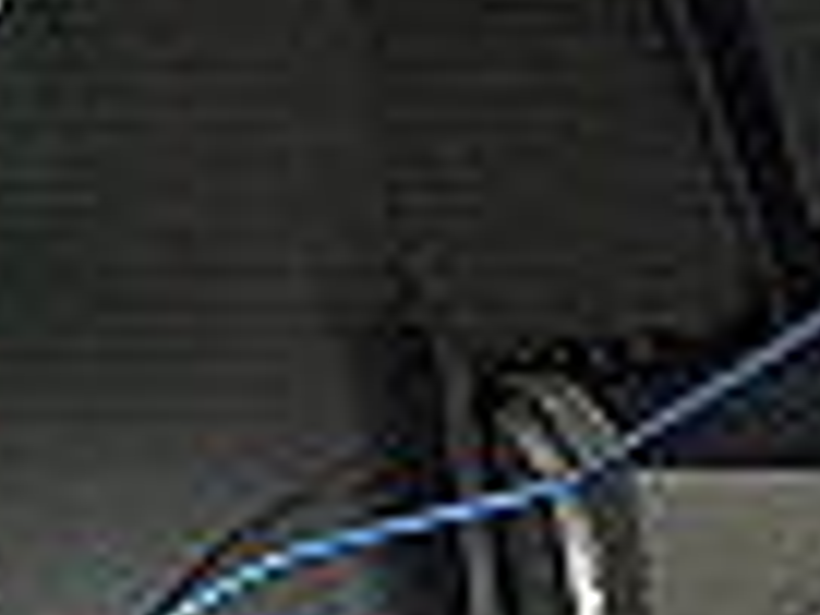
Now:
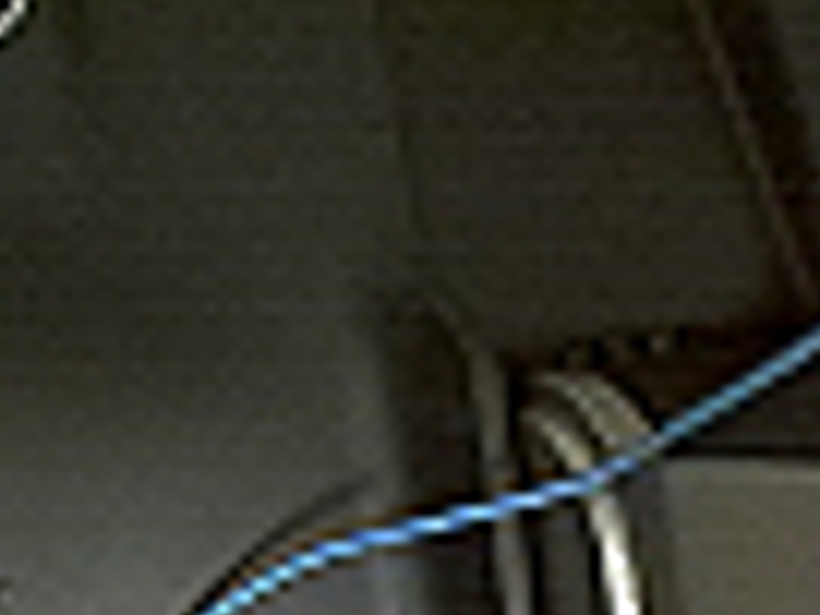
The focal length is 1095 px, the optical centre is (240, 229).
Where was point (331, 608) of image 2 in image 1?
[297, 608]
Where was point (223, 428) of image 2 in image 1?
[193, 426]
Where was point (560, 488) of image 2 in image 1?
[528, 488]
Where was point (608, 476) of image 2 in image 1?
[576, 476]
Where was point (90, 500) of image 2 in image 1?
[58, 496]
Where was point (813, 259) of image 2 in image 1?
[788, 266]
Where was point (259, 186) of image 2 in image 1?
[235, 184]
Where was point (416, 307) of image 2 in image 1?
[389, 308]
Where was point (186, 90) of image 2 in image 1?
[164, 86]
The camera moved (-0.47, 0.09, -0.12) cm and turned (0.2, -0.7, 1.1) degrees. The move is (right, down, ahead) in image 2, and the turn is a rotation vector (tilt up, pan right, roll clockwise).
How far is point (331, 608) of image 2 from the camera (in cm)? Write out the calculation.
In image 1: (297, 608)
Lens distortion: small
With the camera's turn undone = (297, 608) rotated by (-0.2, 0.7, -1.1) degrees = (318, 611)
Parallax in x = 318 - 331 = -13 px
Pixels from centre = 318 - 240 = 78 px
Depth = (focal length * move right - pixels from centre * move ahead) / parallax = (1095 * (-0.47) - 78 * (-0.12)) / (-13) = (-514.65 - (-9.36)) / (-13) = -505.29 / (-13) = 38.9 cm
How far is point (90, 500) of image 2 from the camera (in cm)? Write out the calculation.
In image 1: (58, 496)
Lens distortion: small
With the camera's turn undone = (58, 496) rotated by (-0.2, 0.7, -1.1) degrees = (77, 503)
Parallax in x = 77 - 90 = -13 px
Pixels from centre = 77 - 240 = -163 px
Depth = (focal length * move right - pixels from centre * move ahead) / parallax = (1095 * (-0.47) - (-163) * (-0.12)) / (-13) = (-514.65 - 19.56) / (-13) = -534.21 / (-13) = 41.1 cm
